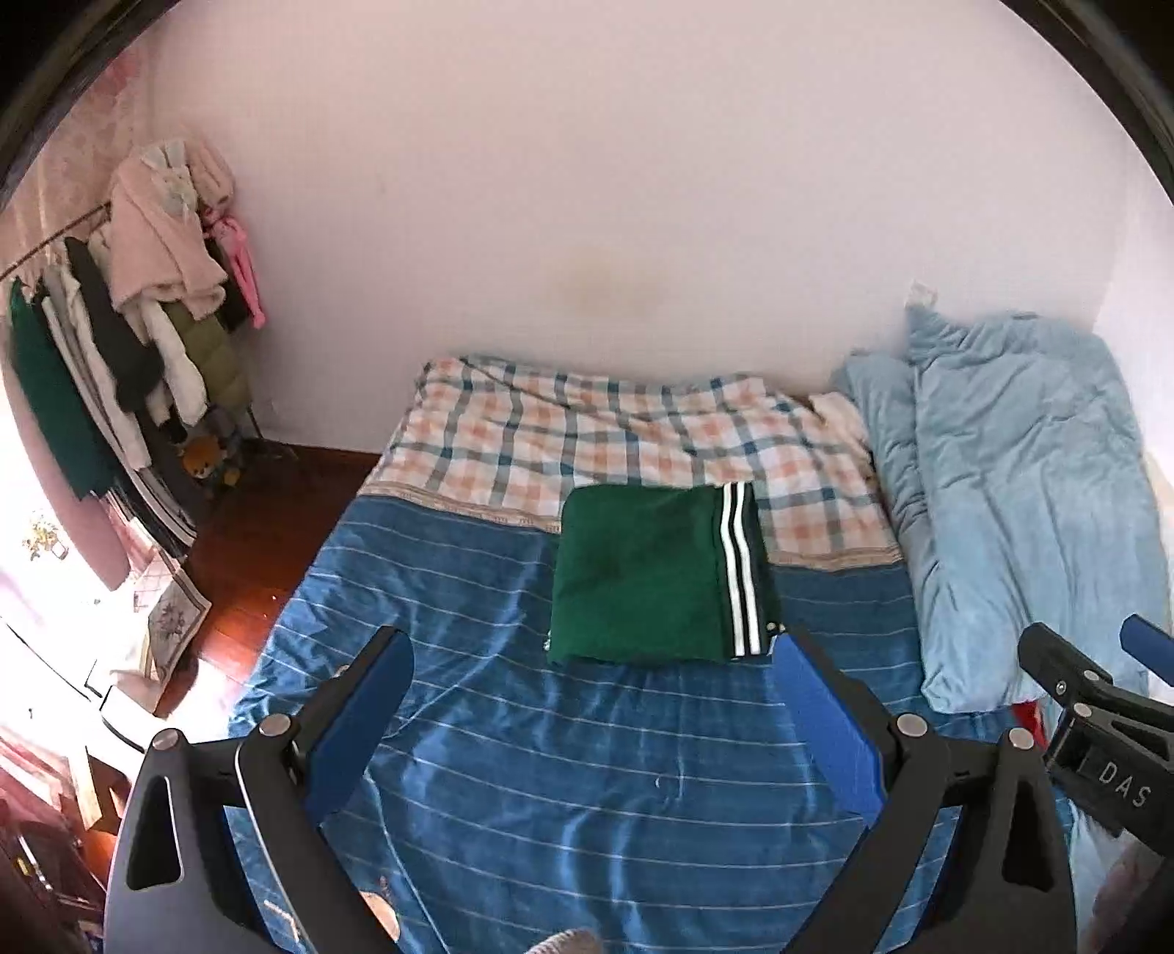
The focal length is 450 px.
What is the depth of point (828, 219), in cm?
73.6
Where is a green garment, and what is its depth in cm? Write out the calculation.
Location: (658, 571)
Opposite edges: (554, 575), (765, 572)
Apparent size = √((765 - 554)² + (575 - 572)²) = 211 px
Real size ≈ 28.1 cm
Depth = focal length × real size / apparent size = 450 × 28.1 / 211 = 59.9 cm
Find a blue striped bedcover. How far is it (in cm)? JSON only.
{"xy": [658, 809], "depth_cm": 45.7}
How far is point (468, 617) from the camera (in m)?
0.64
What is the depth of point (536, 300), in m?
1.01
